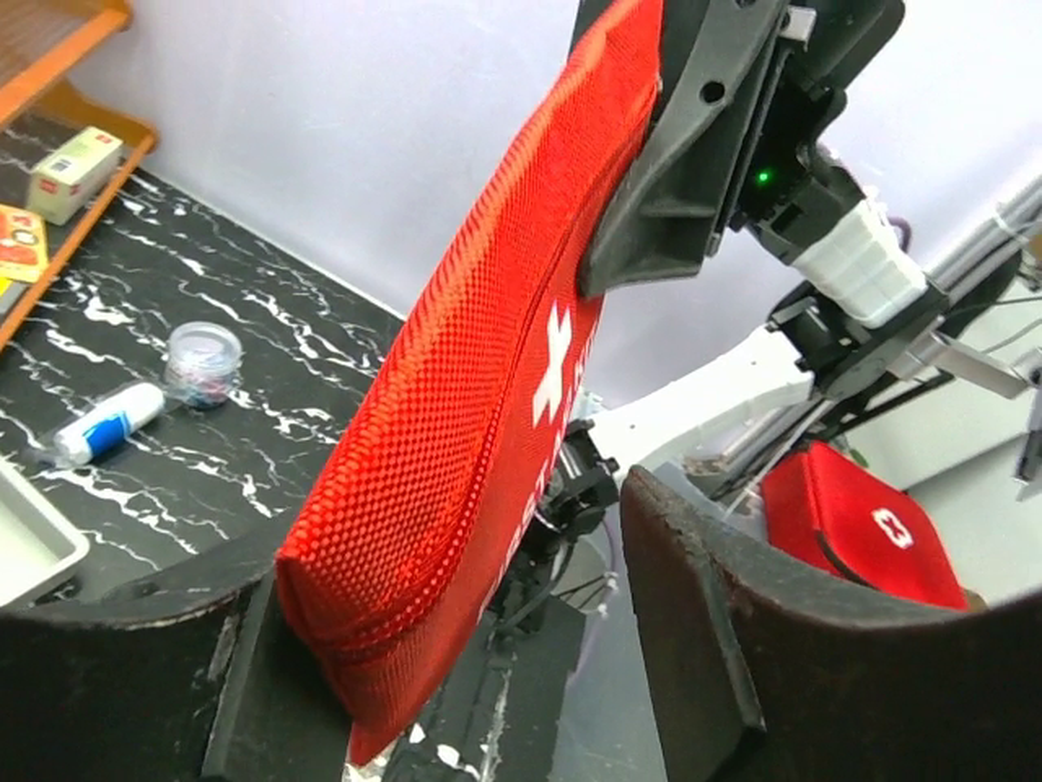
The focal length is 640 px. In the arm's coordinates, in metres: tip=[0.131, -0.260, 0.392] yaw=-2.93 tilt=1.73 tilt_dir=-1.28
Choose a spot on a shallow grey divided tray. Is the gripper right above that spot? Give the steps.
Shallow grey divided tray: at (41, 546)
Going straight down, the gripper lands: below the image
Offset right in the image ~ -0.168 m
Offset up in the image ~ 0.166 m
Image right, in the arm's axes = (cos(yaw), sin(yaw)) = (cos(-2.93), sin(-2.93)) = (-0.978, -0.210)
Image up, in the arm's axes = (-sin(yaw), cos(yaw)) = (0.210, -0.978)
Move = offset right * image right + offset up * image up = -0.168 * (-0.978, -0.210) + 0.166 * (0.210, -0.978) = (0.199, -0.127) m
New position = tip + move = (0.131, -0.260) + (0.199, -0.127) = (0.330, -0.387) m
Length of the move = sqrt(0.199**2 + (-0.127)**2) = 0.236 m
Lined up (within 0.02 m)? 0.236 >= 0.02, so no
